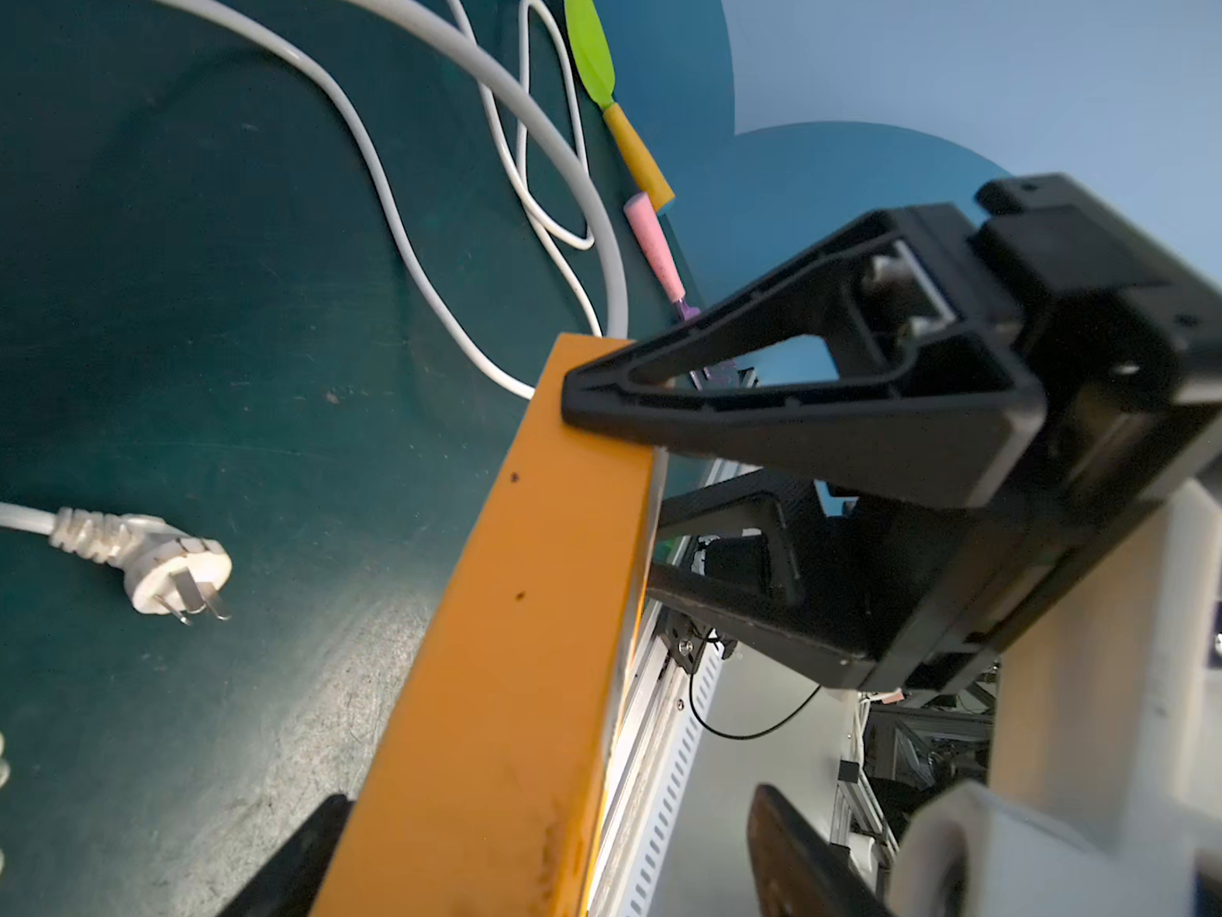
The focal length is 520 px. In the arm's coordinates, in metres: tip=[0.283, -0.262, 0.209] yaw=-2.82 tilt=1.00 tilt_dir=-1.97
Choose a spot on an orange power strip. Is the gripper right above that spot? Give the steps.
Orange power strip: at (503, 643)
Going straight down, the gripper lands at: (232, 694)
Error right in the image ≈ -0.009 m, after correcting for the viewing angle (in raw pixels, the point is right of the landing spot)
Error up in the image ≈ 0.025 m
Image right, in the arm's axes = (cos(yaw), sin(yaw)) = (cos(-2.82), sin(-2.82)) = (-0.949, -0.316)
Image up, in the arm's axes = (-sin(yaw), cos(yaw)) = (0.316, -0.949)
Move = error right × image right + error up × image up = -0.009 × (-0.949, -0.316) + 0.025 × (0.316, -0.949) = (0.016, -0.021) m
Goal = tip + move = (0.283, -0.262) + (0.016, -0.021) = (0.299, -0.283) m
Distance to move = √(0.016² + (-0.021)²) = 0.026 m
Lined up (within 0.02 m)? 0.026 ≥ 0.02, so no
